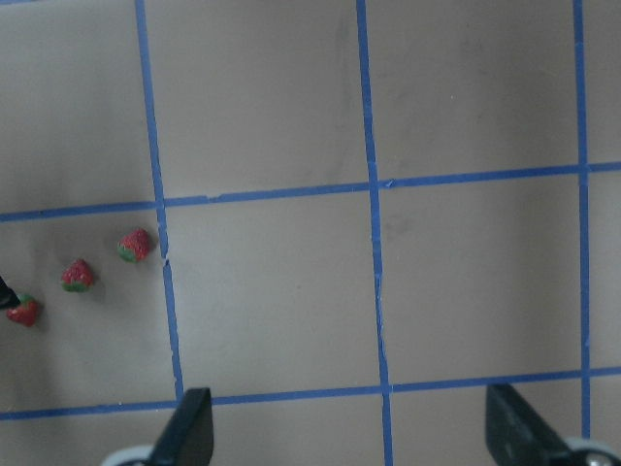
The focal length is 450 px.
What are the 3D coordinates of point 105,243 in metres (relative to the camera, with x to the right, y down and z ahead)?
(-0.239, 0.010, 0.520)

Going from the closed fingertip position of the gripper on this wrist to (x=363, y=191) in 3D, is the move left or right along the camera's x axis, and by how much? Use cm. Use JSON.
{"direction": "right", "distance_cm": 4.6}

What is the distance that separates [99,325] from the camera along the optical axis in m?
0.530

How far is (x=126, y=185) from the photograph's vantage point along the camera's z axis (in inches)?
20.20

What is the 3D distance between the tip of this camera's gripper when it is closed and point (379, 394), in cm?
40.1

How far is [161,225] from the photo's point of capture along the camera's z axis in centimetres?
51.7

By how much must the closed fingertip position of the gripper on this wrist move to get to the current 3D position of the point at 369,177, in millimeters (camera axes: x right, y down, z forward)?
(52, -123, 348)

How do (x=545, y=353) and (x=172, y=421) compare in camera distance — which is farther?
(x=545, y=353)

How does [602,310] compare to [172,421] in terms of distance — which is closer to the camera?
[172,421]

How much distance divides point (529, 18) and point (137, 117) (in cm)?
44.6

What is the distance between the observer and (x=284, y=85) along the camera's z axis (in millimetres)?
500

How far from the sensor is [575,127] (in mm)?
500

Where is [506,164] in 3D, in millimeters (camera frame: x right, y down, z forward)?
(218, -79, 506)

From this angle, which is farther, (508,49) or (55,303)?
(55,303)

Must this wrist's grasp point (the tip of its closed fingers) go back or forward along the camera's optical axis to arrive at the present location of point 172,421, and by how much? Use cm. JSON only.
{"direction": "back", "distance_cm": 3.6}

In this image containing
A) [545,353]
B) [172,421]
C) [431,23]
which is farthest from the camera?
[545,353]

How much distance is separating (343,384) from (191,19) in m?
0.449

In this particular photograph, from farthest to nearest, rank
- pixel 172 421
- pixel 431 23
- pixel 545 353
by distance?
pixel 545 353 → pixel 431 23 → pixel 172 421

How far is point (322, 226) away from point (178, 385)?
25.6 cm

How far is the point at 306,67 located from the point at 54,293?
0.391 m

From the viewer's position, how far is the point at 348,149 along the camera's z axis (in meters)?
0.506

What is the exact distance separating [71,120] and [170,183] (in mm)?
131

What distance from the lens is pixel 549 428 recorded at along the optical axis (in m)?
0.117

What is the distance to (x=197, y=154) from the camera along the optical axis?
50.9 centimetres

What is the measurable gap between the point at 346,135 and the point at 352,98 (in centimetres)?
4.1

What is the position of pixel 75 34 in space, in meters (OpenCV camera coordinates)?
(-0.262, -0.222, 0.497)

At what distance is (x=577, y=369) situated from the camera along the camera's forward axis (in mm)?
528
